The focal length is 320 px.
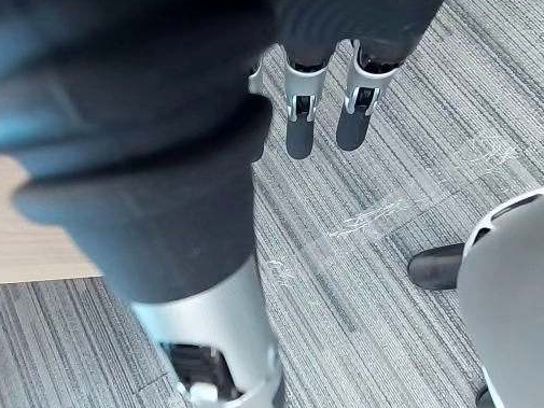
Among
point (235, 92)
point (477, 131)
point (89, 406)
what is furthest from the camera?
point (89, 406)

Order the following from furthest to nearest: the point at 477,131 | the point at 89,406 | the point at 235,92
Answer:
1. the point at 89,406
2. the point at 477,131
3. the point at 235,92

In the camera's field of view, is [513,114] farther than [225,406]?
Yes

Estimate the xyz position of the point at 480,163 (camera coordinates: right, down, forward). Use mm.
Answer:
(341, -66, 553)

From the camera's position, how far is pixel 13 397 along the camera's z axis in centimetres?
83.1

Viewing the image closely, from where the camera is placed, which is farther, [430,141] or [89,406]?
[89,406]

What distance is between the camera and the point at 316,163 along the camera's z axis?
64.0 cm

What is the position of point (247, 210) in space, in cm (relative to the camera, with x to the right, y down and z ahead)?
(-0.5, 0.1, 6.4)

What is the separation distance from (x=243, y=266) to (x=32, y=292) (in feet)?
3.407

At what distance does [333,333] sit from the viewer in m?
0.585

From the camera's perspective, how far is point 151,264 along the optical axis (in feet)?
0.164

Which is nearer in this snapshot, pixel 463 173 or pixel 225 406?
pixel 225 406

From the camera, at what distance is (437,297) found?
1.777 ft

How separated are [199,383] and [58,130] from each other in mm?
52

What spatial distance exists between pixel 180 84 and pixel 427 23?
0.271 feet

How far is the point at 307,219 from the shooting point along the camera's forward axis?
24.78 inches

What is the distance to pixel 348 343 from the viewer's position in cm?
57.5

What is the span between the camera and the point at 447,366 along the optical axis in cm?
52.3

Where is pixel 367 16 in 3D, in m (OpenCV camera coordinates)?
(0.023, -0.045, 0.082)

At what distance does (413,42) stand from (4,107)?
11.4 centimetres

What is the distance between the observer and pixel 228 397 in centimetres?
6.8

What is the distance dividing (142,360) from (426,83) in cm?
79.9

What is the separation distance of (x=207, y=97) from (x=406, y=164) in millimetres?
593
